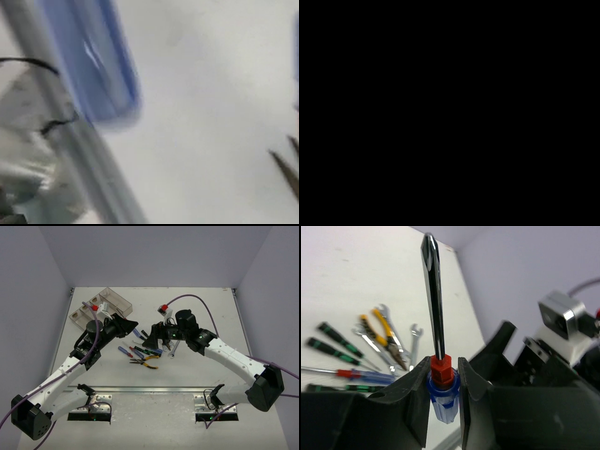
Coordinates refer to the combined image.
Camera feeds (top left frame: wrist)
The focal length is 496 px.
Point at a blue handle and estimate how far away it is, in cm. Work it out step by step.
Position in the image: (83, 34)
Opposite edges: (54, 50), (119, 28)
Apparent span = sqrt((119 - 54)^2 + (50 - 28)^2) = 69 px
True span: about 1.9 cm
Depth = focal length * true span / apparent span = 496 * 1.9 / 69 = 13.7 cm
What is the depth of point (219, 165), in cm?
41.2
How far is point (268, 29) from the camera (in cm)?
41.2
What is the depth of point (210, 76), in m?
0.434
